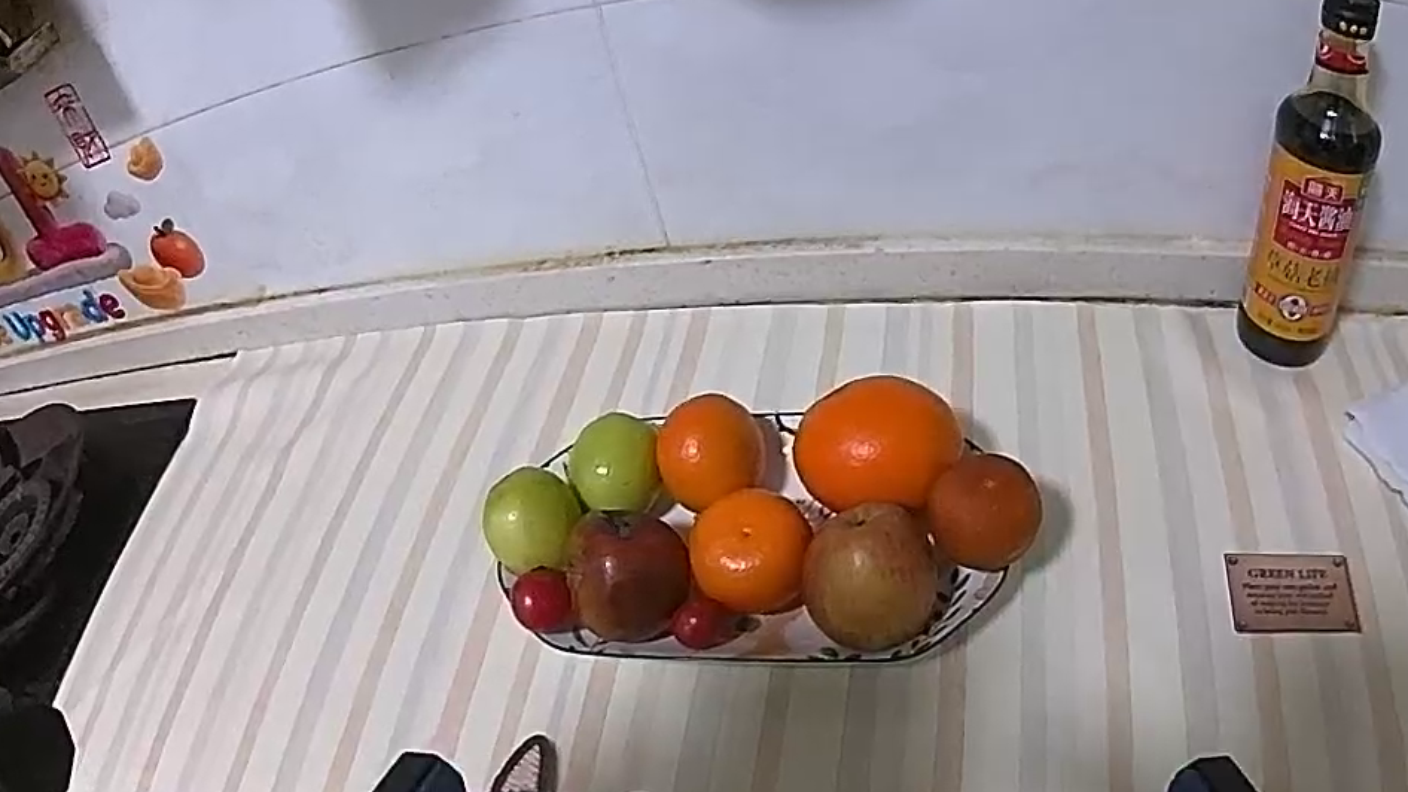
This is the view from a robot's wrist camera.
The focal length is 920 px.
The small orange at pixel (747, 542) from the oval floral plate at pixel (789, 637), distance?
0.05 meters
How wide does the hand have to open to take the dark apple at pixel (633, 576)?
0.06 meters
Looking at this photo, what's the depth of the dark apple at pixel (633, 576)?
0.43 meters
